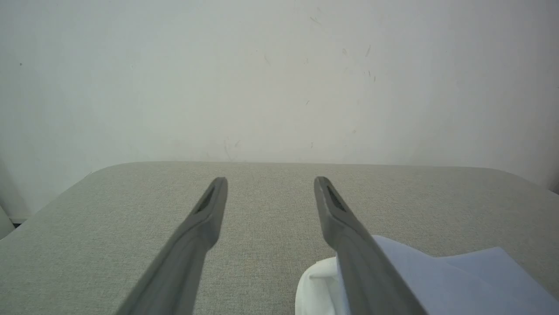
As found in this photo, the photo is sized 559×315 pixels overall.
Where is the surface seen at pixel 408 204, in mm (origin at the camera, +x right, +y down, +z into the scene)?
(221, 91, 359)

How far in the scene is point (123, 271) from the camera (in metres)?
0.236

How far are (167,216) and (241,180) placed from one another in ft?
0.468

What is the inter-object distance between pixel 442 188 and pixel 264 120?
0.445 m

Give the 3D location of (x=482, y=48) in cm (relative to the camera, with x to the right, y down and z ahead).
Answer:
(56.8, -28.4, 56.5)

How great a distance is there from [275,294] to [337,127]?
1.676 feet

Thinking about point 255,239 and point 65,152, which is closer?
point 255,239

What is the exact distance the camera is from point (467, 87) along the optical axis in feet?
2.008

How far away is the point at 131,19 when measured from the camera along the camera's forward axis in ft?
1.592

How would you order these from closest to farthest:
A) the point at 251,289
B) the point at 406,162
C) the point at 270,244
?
the point at 251,289, the point at 270,244, the point at 406,162

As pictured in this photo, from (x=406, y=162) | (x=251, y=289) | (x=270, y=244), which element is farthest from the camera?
(x=406, y=162)

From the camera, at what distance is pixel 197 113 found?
0.595m

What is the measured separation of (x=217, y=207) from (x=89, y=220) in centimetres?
35.9

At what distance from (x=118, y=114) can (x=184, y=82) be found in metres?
0.212

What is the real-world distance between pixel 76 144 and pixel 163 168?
365 mm

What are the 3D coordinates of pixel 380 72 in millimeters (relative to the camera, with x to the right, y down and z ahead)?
(280, -212, 580)

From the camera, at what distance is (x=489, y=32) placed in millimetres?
548

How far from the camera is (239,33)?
0.518m

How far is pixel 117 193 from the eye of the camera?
386 mm

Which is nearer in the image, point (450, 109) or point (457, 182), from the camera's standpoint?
point (457, 182)

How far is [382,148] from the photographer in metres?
0.682

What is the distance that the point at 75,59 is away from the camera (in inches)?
20.10

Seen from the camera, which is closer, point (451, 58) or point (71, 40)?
point (71, 40)
